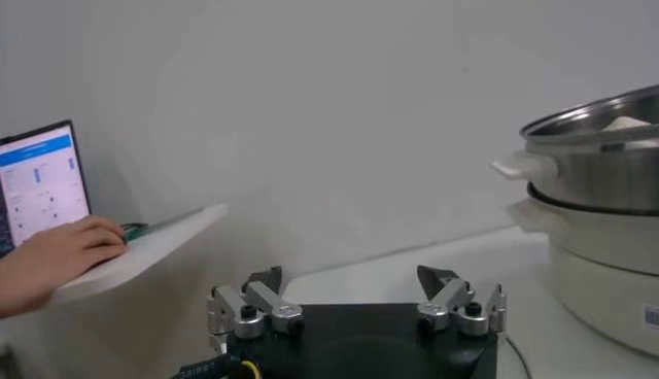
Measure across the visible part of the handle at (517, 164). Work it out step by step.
Physical span ≈ 7.4 cm
Edge pixels: (490, 163), (557, 167)
Span in the image = √((557 − 490)² + (167 − 163)²) = 67 px
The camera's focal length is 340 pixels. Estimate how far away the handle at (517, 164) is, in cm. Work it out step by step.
Depth = focal length × physical span / span in the image = 340 × 7.4 / 67 = 37.6 cm
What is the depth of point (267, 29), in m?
0.672
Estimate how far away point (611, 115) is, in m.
0.446
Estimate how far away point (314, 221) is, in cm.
73.5
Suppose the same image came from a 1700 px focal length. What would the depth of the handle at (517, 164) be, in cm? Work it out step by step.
Depth = focal length × physical span / span in the image = 1700 × 7.4 / 67 = 187.8 cm
